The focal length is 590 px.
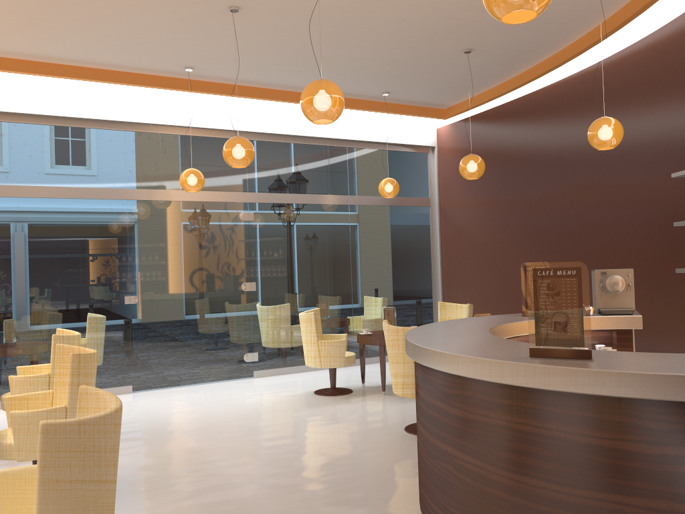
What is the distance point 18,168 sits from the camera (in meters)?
7.13

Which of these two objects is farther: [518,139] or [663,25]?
[518,139]

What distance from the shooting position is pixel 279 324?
8623 mm

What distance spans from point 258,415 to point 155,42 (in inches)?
162

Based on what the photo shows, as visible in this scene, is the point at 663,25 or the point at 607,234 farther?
the point at 607,234

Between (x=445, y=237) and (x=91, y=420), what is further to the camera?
(x=445, y=237)

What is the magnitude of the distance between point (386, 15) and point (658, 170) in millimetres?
3146

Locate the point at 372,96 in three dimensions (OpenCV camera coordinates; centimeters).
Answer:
(43, -234, 865)

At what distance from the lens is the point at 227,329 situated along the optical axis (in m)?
8.26

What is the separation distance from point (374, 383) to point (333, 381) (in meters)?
0.71

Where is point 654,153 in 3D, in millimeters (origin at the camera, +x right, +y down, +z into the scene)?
(3178, -1052, 6041)

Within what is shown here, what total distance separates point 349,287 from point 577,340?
6717mm

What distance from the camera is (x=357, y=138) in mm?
9230

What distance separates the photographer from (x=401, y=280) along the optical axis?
9626 millimetres

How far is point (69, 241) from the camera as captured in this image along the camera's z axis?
7.36m

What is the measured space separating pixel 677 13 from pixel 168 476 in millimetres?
6210

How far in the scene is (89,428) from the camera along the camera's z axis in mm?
2211

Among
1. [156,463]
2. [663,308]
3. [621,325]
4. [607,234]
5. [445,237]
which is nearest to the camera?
[621,325]

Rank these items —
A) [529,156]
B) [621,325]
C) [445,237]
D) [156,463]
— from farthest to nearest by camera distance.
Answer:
[445,237]
[529,156]
[156,463]
[621,325]

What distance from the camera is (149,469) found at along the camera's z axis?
15.2 ft

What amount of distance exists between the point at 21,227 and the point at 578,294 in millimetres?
6710

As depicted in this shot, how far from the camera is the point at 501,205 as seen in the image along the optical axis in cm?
860

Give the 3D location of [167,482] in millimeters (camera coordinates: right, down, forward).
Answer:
(-1279, 1646, 4337)
